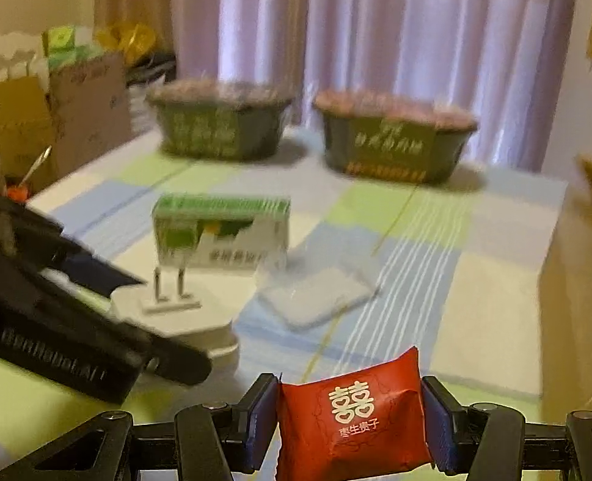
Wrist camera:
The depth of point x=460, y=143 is 20.5in.
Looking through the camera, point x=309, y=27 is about 55.8in away.
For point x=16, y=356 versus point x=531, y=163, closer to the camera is point x=16, y=356.
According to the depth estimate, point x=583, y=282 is 8.6in from the camera.
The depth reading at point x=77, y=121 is 45.8in.
